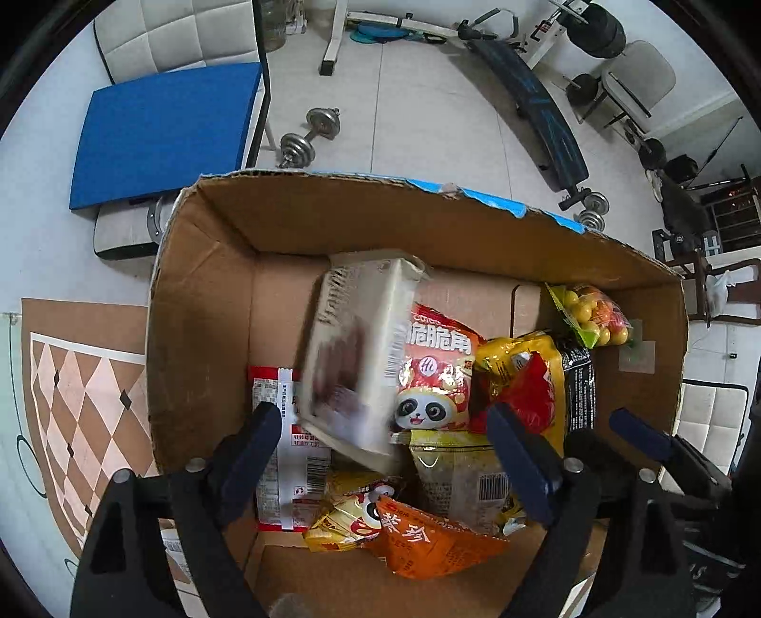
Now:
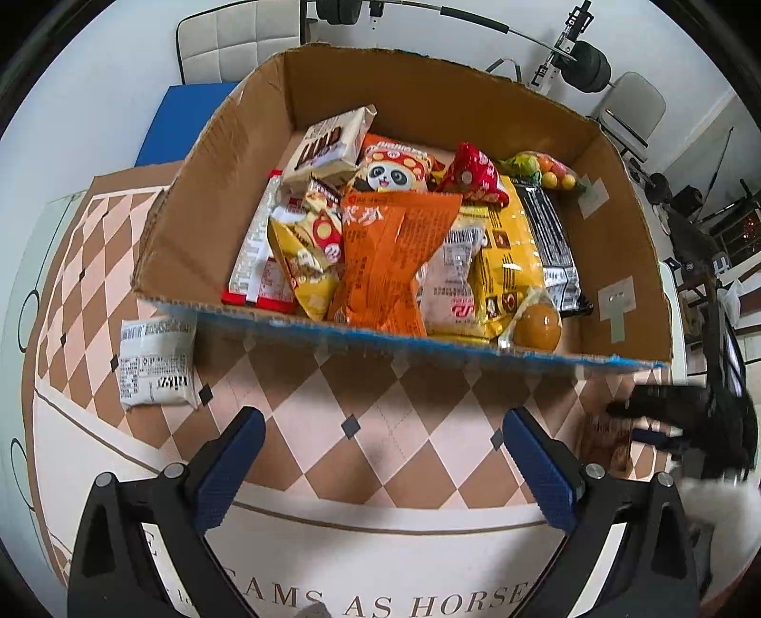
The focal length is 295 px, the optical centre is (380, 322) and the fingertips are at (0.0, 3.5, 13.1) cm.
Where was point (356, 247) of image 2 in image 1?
[401, 551]
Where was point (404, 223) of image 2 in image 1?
[451, 549]
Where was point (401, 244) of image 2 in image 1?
[447, 561]
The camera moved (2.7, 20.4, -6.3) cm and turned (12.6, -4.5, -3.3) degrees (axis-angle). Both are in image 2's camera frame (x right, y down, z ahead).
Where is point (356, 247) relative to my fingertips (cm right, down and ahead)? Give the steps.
In image 1: (401, 551)
Lens distortion: too large to triangulate
Estimated depth ≈ 16.3 cm
Right of the camera = (x − centre x) × depth ÷ focal length = (356 − 380) × 16.3 ÷ 295 = -1.3 cm
Down from the camera = (y − centre y) × depth ÷ focal length = (247 − 322) × 16.3 ÷ 295 = -4.1 cm
From the fingertips = (right, down, depth) − fingertips = (-1.3, -4.1, 16.3) − (0.0, 3.5, 13.1) = (-1.3, -7.6, 3.2) cm
Between the fingers? no
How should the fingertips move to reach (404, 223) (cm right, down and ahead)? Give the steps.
In image 1: (451, 549)
Lens distortion: too large to triangulate
Estimated depth ≈ 15.3 cm
Right of the camera ≈ 1.2 cm
Down from the camera ≈ -5.4 cm
From the fingertips = (right, down, depth) − fingertips = (1.2, -5.4, 15.3) − (0.0, 3.5, 13.1) = (1.2, -8.9, 2.2) cm
Between the fingers? no
